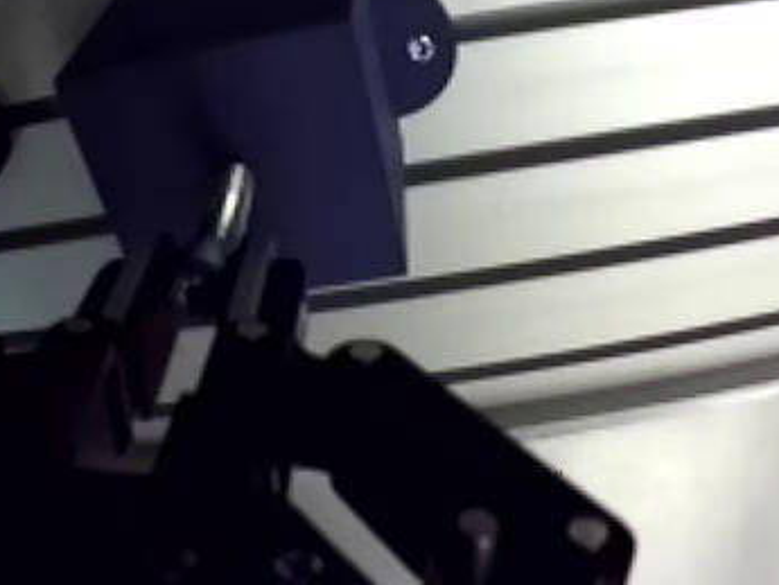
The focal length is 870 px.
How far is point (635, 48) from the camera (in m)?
0.27
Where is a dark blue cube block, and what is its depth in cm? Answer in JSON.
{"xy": [220, 73], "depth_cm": 19.9}
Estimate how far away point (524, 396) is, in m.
0.36
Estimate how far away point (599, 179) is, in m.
0.30
